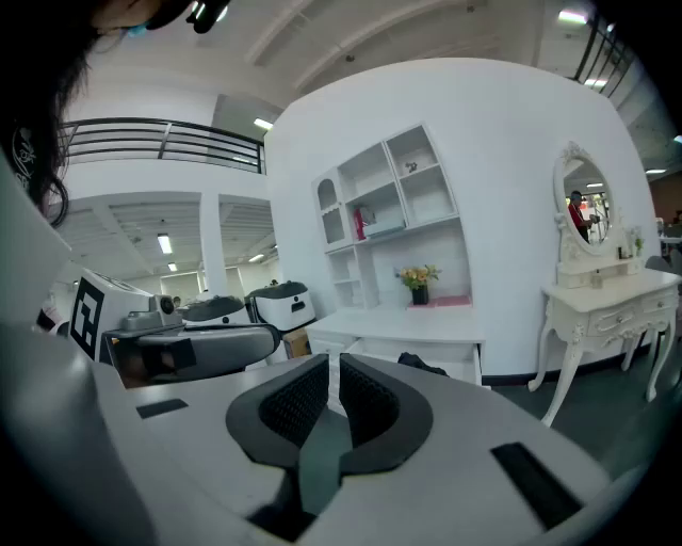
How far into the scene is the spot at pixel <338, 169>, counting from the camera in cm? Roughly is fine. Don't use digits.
one hundred fifteen centimetres

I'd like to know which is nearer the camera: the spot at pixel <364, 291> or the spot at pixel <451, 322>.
the spot at pixel <451, 322>

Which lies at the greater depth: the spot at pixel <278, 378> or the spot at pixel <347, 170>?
the spot at pixel <347, 170>

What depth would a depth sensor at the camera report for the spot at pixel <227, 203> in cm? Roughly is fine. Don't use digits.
one hundred ninety-four centimetres

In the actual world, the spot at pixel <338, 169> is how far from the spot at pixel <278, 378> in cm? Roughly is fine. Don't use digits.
one hundred thirty-nine centimetres

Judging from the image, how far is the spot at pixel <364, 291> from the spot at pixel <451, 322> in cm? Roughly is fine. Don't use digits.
sixty-two centimetres

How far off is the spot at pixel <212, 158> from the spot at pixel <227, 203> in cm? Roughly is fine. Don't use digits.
seventy-seven centimetres

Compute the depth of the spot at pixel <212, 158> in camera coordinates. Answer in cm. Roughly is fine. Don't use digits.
one hundred seventy centimetres

